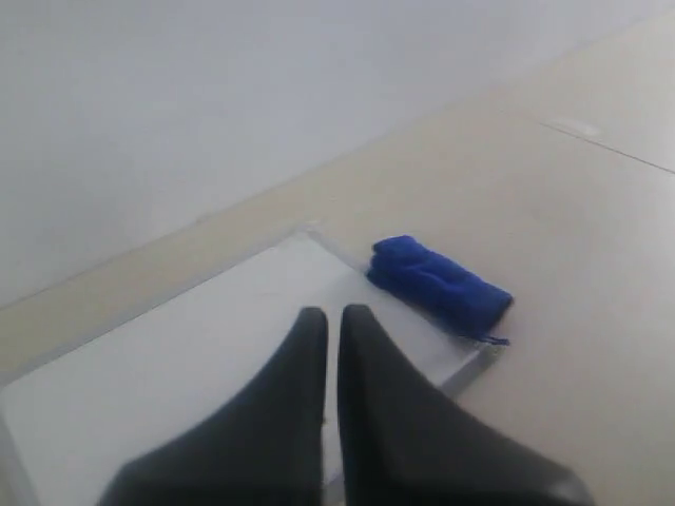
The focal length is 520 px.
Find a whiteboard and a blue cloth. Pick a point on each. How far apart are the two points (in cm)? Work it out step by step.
Whiteboard: pixel (158, 358), depth ≈ 53.7 cm
Blue cloth: pixel (437, 281), depth ≈ 55.9 cm
Difference across the image ≈ 30.1 cm
Depth difference = 55.9 - 53.7 = 2.2 cm
Total distance = sqrt(difference across the image^2 + depth difference^2) = sqrt(30.1^2 + 2.2^2) = 30.2 cm
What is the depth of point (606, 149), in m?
0.823
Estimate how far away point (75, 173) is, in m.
0.562
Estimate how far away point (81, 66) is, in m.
0.508
